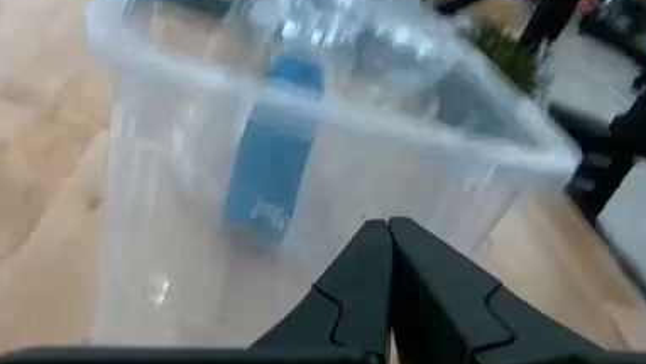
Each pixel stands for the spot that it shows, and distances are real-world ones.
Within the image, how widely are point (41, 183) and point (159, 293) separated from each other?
11.9 centimetres

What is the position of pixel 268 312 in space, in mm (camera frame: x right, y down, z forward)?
(-25, 59, 256)

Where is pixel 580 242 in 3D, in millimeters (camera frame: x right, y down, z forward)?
(242, 57, 507)

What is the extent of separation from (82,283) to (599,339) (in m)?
0.342

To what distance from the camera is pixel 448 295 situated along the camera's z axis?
0.072 m

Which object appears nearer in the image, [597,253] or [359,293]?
[359,293]

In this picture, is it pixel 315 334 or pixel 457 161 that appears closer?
pixel 315 334

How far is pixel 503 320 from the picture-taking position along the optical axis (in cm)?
6.5

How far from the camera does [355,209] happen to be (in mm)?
208

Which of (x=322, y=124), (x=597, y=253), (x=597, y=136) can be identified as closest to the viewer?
(x=322, y=124)

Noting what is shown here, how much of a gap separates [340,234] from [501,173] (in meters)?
0.066

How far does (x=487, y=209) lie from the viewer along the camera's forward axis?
210 millimetres

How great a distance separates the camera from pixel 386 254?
0.284ft

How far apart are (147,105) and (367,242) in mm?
112

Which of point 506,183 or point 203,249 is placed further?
point 203,249

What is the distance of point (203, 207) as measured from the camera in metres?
0.216

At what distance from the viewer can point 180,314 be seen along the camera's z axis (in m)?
0.265

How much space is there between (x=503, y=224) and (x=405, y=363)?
0.420 metres

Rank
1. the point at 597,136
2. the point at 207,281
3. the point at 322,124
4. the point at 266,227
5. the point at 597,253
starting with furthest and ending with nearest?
the point at 597,136 → the point at 597,253 → the point at 207,281 → the point at 266,227 → the point at 322,124

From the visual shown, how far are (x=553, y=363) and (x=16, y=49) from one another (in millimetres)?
491

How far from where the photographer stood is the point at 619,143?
0.809 meters

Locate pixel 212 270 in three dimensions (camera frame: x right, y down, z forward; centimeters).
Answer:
(-4.9, 3.8, 24.6)

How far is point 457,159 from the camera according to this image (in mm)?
191
